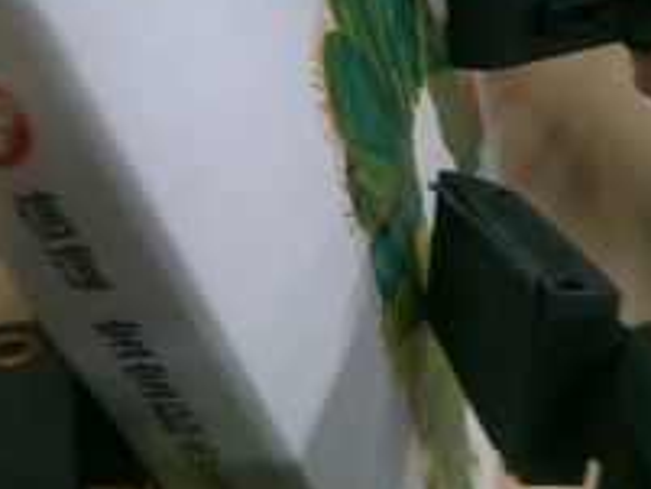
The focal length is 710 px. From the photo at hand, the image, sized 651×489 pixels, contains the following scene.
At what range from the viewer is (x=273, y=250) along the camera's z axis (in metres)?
0.065

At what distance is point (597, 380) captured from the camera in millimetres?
80

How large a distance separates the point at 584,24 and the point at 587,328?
0.363 ft

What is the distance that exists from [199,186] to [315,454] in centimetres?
2.9

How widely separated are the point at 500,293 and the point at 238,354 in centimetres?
3.8

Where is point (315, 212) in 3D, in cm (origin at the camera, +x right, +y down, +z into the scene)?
(-0.1, -0.3, 7.4)

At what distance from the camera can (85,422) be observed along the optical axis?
0.068 meters

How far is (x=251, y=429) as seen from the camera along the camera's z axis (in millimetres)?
63

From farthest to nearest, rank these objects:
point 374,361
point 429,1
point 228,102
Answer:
point 429,1 → point 374,361 → point 228,102

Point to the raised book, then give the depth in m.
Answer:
(195,127), 0.056 m

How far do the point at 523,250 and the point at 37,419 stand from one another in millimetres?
55

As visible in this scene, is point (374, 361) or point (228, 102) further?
point (374, 361)

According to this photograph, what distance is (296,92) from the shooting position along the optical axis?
0.239 feet

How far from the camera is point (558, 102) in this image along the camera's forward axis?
0.326 m

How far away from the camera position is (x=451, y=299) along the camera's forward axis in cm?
9.8

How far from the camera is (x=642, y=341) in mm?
75

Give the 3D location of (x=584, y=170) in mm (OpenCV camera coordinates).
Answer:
(106, -31, 304)
